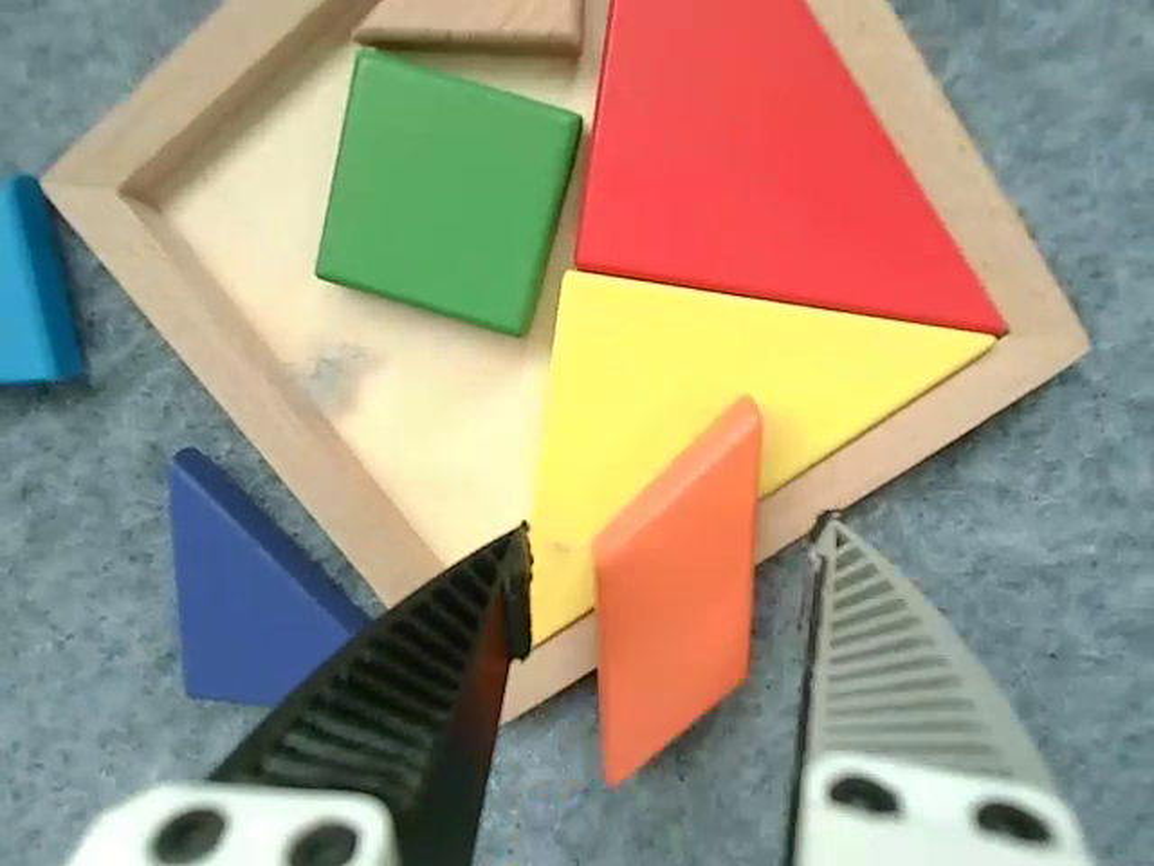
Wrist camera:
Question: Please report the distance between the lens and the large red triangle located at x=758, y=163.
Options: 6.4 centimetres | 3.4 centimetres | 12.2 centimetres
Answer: 12.2 centimetres

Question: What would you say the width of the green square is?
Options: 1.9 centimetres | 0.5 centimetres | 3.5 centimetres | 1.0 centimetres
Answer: 3.5 centimetres

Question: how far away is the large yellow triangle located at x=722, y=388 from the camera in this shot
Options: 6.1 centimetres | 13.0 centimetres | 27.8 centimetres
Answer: 13.0 centimetres

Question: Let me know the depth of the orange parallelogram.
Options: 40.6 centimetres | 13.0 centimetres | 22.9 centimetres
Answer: 13.0 centimetres

